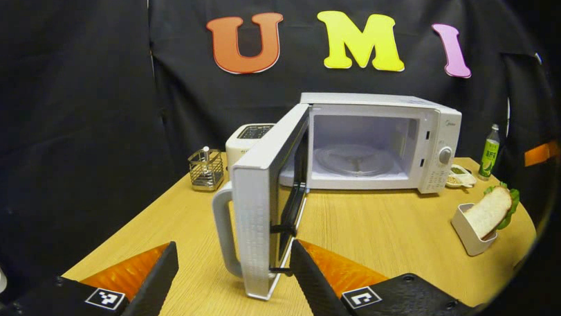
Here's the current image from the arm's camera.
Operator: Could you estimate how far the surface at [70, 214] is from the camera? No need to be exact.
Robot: Maybe 50 cm.
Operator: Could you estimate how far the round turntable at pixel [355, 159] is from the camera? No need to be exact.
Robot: Maybe 61 cm.
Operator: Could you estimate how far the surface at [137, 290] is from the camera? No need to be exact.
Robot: Maybe 7 cm.
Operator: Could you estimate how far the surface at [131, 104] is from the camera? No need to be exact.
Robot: Maybe 68 cm.
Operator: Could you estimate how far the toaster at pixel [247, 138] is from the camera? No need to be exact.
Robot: Maybe 49 cm.
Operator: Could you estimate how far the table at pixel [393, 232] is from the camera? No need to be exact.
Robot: Maybe 38 cm.
